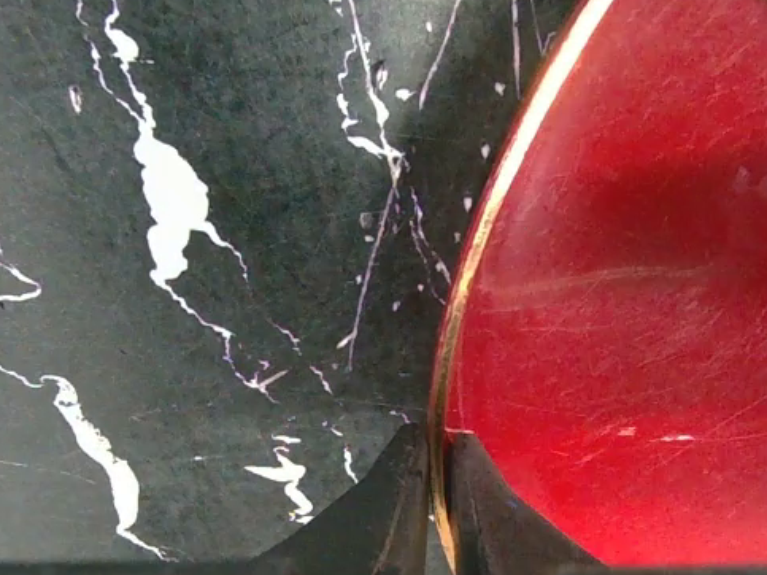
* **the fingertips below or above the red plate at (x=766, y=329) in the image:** below
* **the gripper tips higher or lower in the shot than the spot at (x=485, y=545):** higher
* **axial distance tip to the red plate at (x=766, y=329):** 0.9 inches
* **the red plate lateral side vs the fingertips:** right
